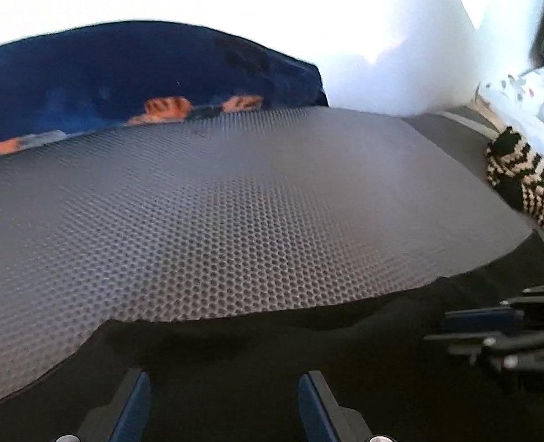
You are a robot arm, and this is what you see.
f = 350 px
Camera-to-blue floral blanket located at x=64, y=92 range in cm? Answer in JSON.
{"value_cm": 27.0}
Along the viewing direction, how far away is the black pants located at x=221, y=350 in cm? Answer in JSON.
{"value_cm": 16.3}
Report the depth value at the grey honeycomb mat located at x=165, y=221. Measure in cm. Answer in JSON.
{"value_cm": 24.7}
